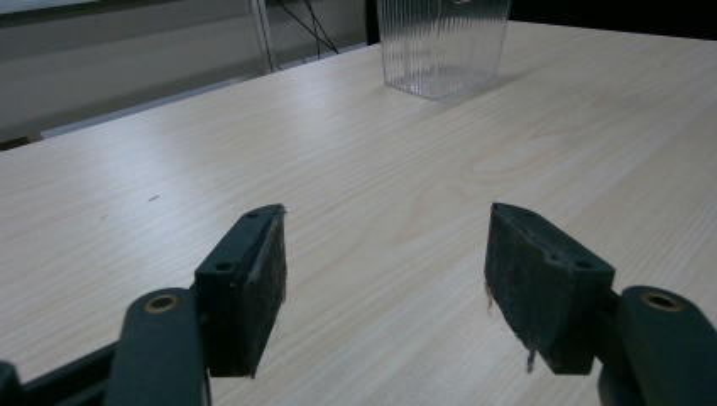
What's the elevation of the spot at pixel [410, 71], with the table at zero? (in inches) 1.0in
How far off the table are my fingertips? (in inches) 2.5in
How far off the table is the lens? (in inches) 5.4in
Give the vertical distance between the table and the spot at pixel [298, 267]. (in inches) 0.0in
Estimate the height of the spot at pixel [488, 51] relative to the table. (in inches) 1.3in
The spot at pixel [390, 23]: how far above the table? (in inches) 2.6in
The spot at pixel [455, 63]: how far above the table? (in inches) 1.3in
